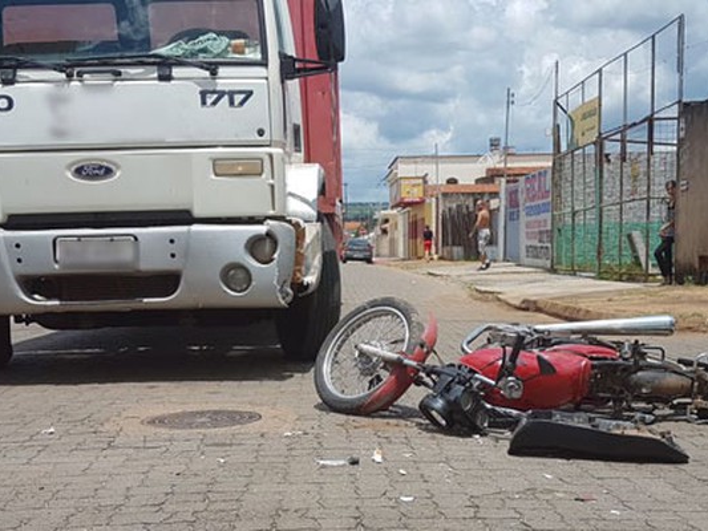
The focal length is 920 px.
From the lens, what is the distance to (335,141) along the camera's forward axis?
937cm

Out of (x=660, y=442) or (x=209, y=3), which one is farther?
(x=209, y=3)

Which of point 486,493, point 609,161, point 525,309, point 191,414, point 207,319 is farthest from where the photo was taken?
point 609,161

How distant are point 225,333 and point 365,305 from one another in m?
4.60

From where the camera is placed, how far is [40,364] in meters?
8.03

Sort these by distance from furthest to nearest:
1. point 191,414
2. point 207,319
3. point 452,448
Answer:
1. point 207,319
2. point 191,414
3. point 452,448

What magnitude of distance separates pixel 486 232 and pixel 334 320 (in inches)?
747

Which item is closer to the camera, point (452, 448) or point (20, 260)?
point (452, 448)

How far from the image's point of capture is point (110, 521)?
3.67 m

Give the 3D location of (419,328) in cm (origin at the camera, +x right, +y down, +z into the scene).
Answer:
(39, 38, 554)

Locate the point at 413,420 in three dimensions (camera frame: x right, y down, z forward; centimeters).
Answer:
(35, 92, 545)

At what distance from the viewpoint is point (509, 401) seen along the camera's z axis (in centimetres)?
512

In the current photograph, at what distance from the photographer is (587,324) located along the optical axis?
535 cm

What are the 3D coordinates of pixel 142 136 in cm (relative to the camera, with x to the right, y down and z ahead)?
(-142, -87, 620)

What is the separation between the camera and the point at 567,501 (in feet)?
12.8

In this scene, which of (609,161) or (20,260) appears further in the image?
(609,161)

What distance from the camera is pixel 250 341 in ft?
31.0

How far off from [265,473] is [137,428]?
128 centimetres

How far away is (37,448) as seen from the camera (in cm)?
489

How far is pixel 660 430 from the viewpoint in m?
5.16

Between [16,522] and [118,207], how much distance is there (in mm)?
2950

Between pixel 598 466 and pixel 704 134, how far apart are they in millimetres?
11240

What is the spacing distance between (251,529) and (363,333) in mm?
2470
